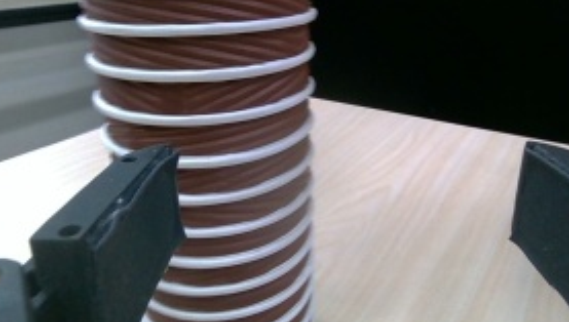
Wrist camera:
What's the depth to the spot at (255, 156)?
Around 16.1 centimeters.

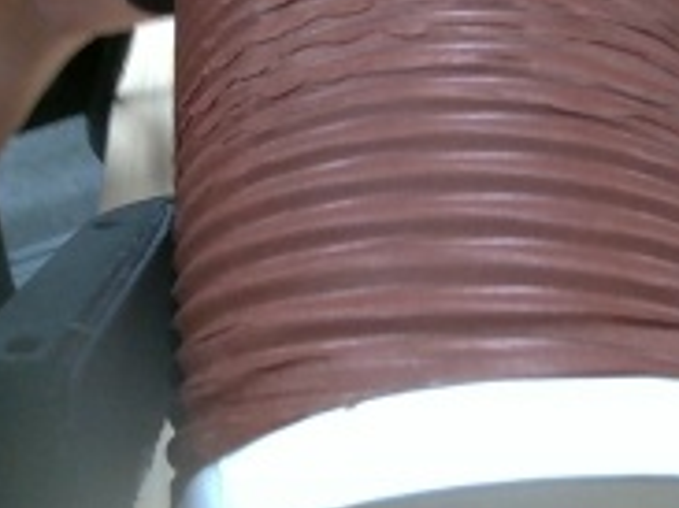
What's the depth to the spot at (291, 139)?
Around 6.9 centimeters.

